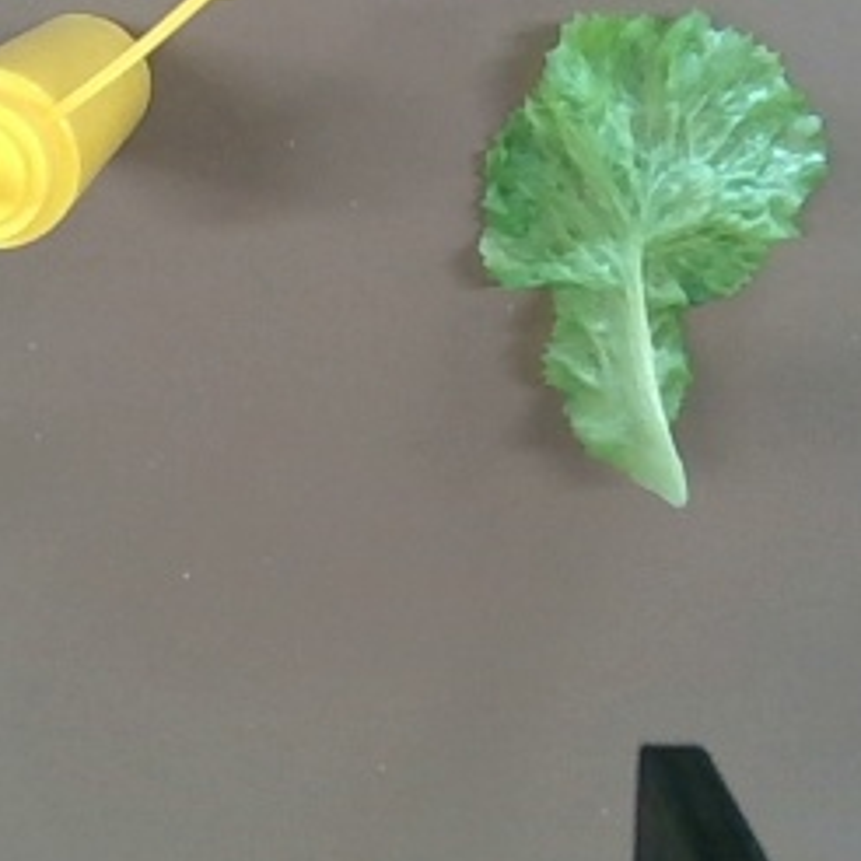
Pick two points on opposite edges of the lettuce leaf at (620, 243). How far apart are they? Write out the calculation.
True span ≈ 13.9 cm
Endpoints: (559, 391), (713, 23)
Apparent span = √((713 − 559)² + (391 − 23)²) = 399 px
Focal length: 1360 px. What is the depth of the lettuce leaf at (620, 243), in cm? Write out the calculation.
Distance = focal length × true span ÷ apparent span = 1360 × 13.9 ÷ 399 = 47.4 cm
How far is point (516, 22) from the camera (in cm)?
47.0
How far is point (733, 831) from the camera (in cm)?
12.8
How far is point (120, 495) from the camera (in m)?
0.524
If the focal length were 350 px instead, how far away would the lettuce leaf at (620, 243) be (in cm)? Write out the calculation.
Distance = focal length × true span ÷ apparent span = 350 × 13.9 ÷ 399 = 12.2 cm
